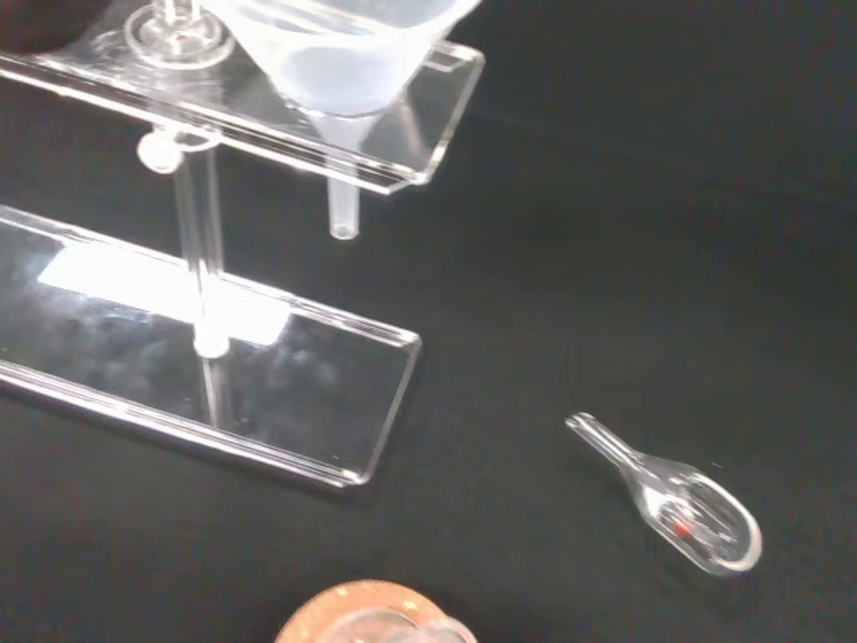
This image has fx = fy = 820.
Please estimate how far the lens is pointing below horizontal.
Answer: Approx. 51 degrees
